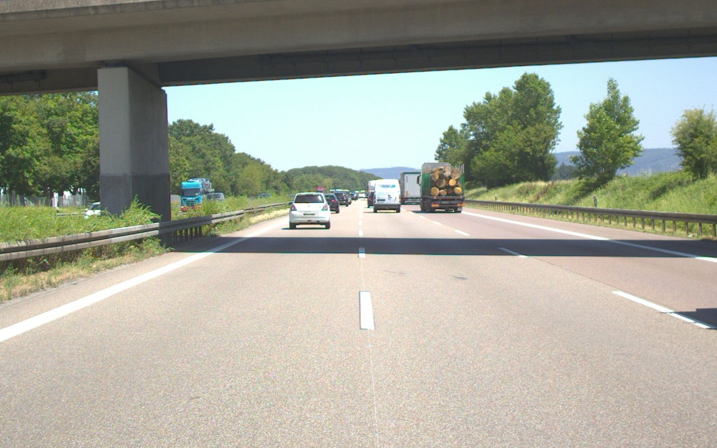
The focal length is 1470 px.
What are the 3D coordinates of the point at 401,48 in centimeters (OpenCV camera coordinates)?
(133, -534, 4509)

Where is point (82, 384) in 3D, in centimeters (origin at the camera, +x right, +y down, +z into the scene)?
(-221, 128, 1178)

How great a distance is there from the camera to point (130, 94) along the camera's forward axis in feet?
134

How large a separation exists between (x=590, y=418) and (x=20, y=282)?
14.4 m

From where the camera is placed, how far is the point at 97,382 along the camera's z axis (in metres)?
11.9

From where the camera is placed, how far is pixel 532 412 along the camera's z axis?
1028 cm

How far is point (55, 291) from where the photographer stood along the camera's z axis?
23.3m

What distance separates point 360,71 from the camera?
45.5 m

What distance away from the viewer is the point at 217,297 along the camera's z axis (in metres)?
21.7

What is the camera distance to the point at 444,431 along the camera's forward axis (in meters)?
9.39

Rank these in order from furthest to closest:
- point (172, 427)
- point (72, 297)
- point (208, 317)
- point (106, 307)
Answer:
point (72, 297) → point (106, 307) → point (208, 317) → point (172, 427)

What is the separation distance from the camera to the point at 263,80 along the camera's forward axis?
155 ft

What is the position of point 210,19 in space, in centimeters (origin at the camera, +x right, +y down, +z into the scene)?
(-396, -546, 3943)

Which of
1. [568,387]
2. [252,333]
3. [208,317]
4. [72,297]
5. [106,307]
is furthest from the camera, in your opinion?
[72,297]

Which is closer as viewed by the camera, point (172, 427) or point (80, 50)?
point (172, 427)

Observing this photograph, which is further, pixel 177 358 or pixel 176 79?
pixel 176 79

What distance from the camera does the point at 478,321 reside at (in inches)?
691

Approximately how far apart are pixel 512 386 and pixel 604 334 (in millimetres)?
4515

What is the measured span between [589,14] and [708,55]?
7066 mm

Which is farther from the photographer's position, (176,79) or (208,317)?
(176,79)

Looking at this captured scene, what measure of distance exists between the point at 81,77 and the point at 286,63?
24.4 feet

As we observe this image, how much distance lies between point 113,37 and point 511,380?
30710 mm

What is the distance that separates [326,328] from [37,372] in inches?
183
